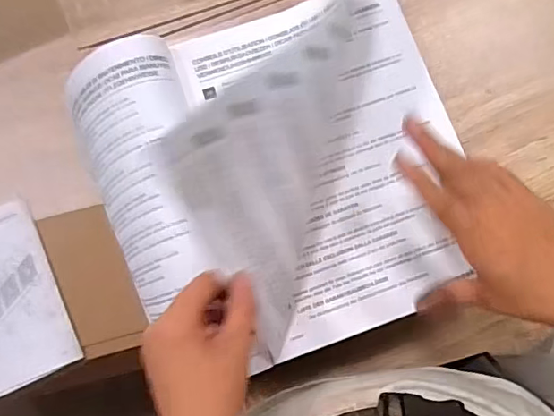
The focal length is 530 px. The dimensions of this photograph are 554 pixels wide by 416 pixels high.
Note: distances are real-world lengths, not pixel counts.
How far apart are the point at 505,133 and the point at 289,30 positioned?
0.207 m

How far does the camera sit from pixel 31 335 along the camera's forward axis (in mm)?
858

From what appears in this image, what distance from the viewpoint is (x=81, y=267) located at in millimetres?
879

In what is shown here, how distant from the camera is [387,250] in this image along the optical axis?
1.420 feet

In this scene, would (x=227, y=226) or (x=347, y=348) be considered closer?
(x=227, y=226)

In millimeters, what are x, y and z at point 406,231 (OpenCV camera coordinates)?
(107, 19, 434)

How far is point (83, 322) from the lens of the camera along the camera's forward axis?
2.821 feet

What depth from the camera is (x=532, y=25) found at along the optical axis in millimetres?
461

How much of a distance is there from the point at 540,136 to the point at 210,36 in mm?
298

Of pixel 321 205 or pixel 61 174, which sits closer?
pixel 321 205

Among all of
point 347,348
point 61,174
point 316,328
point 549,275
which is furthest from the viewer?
point 61,174

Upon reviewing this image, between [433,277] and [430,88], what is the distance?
16.4 cm

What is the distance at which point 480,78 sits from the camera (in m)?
0.455

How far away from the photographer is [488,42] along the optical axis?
1.503ft

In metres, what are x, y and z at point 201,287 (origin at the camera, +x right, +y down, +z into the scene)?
(-0.048, 0.051, 0.348)

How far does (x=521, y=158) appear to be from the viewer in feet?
1.446

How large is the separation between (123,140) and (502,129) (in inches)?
12.48

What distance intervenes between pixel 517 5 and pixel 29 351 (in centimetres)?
81.9

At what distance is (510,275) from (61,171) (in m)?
0.766

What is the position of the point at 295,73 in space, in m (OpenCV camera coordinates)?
(0.012, -0.087, 0.347)

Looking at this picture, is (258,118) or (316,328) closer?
(258,118)

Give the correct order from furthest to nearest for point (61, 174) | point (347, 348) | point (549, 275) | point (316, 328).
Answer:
point (61, 174) > point (347, 348) > point (316, 328) > point (549, 275)

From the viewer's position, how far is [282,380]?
0.480 meters
